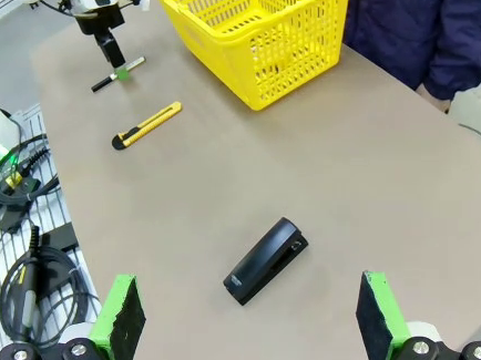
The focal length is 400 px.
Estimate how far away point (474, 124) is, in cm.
163.2
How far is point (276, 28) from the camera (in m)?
0.552
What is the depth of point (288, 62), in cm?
62.7
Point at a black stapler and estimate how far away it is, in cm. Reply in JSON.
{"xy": [266, 261], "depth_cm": 46.9}
